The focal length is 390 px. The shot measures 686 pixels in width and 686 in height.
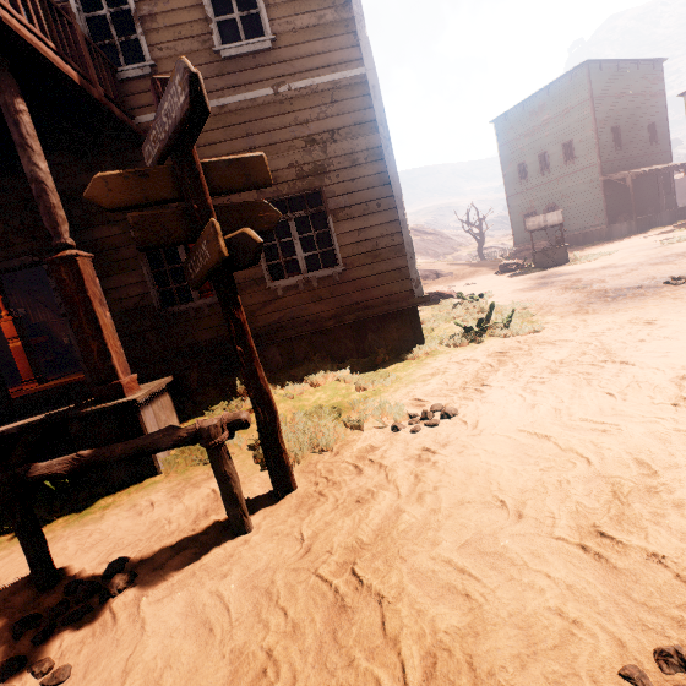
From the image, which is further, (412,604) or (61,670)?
(61,670)

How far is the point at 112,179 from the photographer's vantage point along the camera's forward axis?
9.76 ft

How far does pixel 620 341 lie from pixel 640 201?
95.7ft

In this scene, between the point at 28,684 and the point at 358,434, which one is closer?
the point at 28,684

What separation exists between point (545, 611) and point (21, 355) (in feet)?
37.7

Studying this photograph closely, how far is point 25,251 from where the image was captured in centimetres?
691

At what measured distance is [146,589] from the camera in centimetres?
269

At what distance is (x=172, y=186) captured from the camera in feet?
10.1

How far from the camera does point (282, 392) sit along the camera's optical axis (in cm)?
591

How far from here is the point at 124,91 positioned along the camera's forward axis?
6608 millimetres

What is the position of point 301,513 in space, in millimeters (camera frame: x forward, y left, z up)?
(3095, 319, -1345)

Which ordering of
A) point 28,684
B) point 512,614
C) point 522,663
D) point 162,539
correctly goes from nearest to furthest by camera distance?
point 522,663 → point 512,614 → point 28,684 → point 162,539

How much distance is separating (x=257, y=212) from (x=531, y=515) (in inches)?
121

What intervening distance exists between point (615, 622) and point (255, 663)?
166 centimetres

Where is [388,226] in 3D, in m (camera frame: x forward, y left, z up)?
(7.12, -0.85, 2.13)

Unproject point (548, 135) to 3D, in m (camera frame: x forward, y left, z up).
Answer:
(27.54, -14.72, 14.86)

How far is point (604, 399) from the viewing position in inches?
143

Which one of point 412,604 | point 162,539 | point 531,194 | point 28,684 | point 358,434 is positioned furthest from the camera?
point 531,194

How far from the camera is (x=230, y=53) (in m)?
6.54

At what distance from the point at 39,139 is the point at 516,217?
108 feet

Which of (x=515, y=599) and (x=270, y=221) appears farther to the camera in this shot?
(x=270, y=221)

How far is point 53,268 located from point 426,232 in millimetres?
59487

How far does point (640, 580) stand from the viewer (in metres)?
1.80
